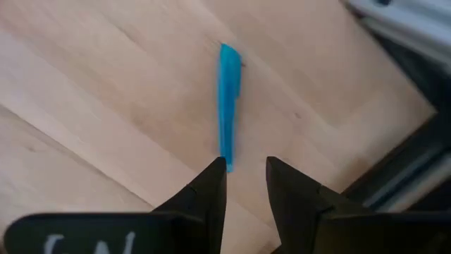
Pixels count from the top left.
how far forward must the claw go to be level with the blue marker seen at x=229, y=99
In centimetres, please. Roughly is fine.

6 cm

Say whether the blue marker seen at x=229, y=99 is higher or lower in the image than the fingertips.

higher

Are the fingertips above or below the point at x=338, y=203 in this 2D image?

above

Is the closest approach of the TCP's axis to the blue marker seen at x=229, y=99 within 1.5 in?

yes

